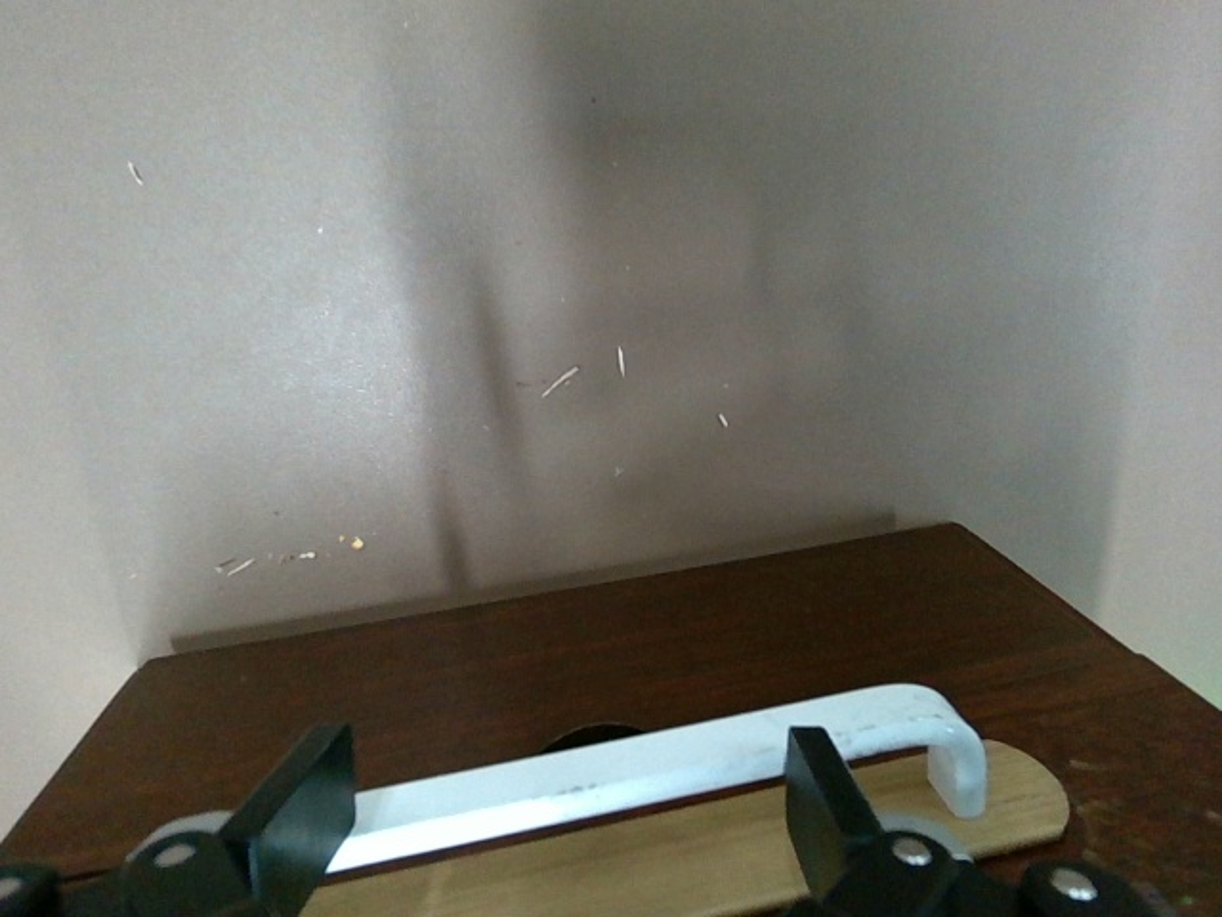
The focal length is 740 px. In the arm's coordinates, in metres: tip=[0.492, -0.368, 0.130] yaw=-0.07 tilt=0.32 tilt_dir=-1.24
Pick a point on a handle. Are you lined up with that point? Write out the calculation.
Handle: pixel (650, 765)
Spot straight below the gripper: (570, 746)
Gap right in the image ≈ 0.017 m
Gap up in the image ≈ 0.002 m
Image right, in the arm's axes = (cos(yaw), sin(yaw)) = (cos(-0.07), sin(-0.07)) = (0.998, -0.070)
Image up, in the arm's axes = (-sin(yaw), cos(yaw)) = (0.070, 0.998)
Move = gap right × image right + gap up × image up = 0.017 × (0.998, -0.070) + 0.002 × (0.070, 0.998) = (0.017, 0.001) m
Goal = tip + move = (0.492, -0.368) + (0.017, 0.001) = (0.509, -0.367) m
Distance to move = √(0.017² + 0.001²) = 0.017 m
Lined up (within 0.02 m)? 0.017 < 0.02, so yes
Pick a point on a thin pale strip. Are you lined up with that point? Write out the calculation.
Thin pale strip: pixel (764, 849)
Spot straight below the gripper: (570, 746)
Gap right in the image ≈ 0.043 m
Gap up in the image ≈ -0.026 m
Image right, in the arm's axes = (cos(yaw), sin(yaw)) = (cos(-0.07), sin(-0.07)) = (0.998, -0.070)
Image up, in the arm's axes = (-sin(yaw), cos(yaw)) = (0.070, 0.998)
Move = gap right × image right + gap up × image up = 0.043 × (0.998, -0.070) + (-0.026) × (0.070, 0.998) = (0.041, -0.029) m
Goal = tip + move = (0.492, -0.368) + (0.041, -0.029) = (0.533, -0.397) m
Distance to move = √(0.041² + (-0.029)²) = 0.050 m
Lined up (within 0.02 m)? 0.050 ≥ 0.02, so no
